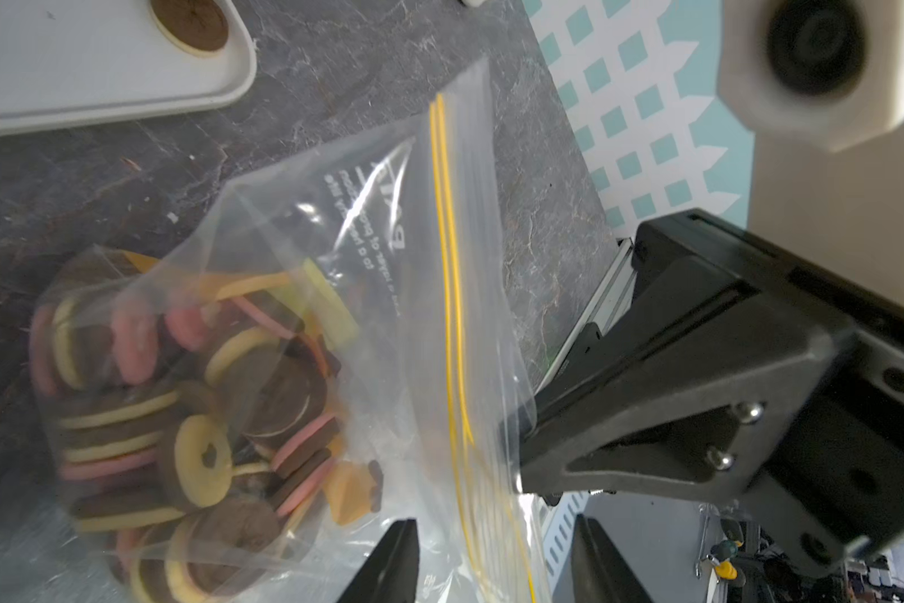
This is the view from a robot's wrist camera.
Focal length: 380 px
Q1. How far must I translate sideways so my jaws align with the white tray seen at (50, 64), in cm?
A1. 18.1 cm to the left

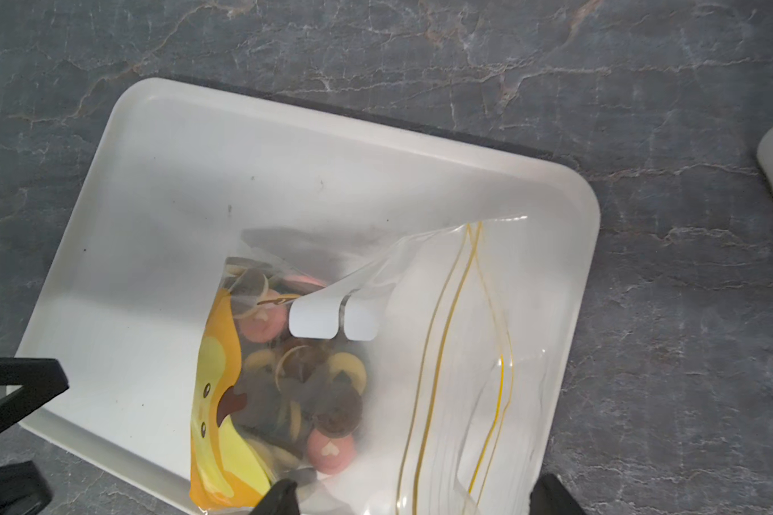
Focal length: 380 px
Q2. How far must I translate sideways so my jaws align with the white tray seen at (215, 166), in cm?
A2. 15.4 cm to the left

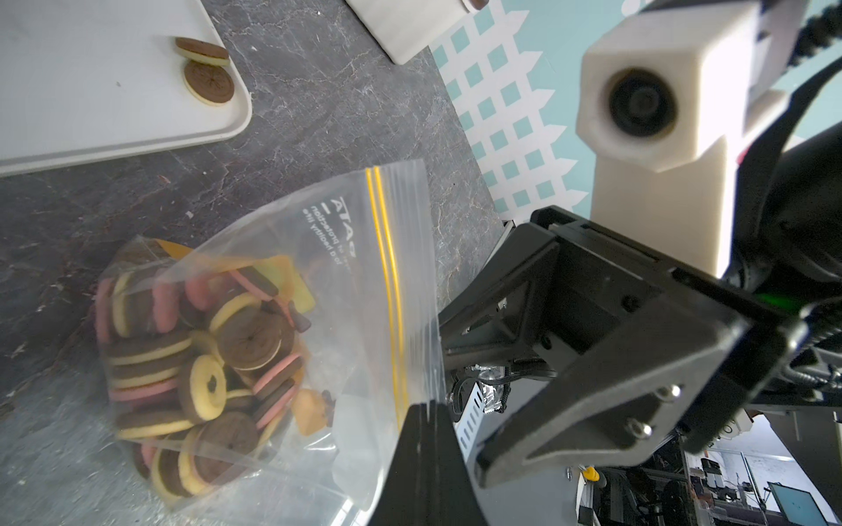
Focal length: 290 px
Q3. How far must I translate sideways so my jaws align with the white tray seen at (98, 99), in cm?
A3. 19.6 cm to the left

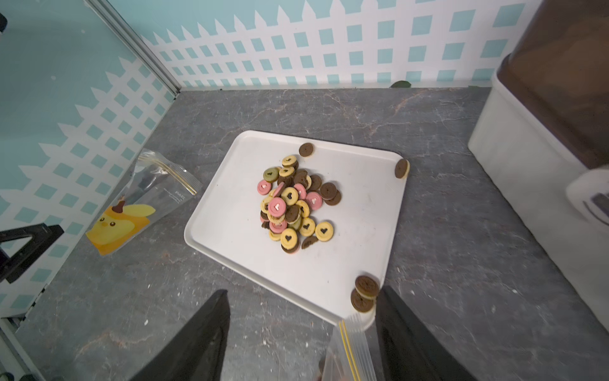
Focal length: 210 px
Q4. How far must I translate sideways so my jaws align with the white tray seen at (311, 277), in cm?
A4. 1.8 cm to the right

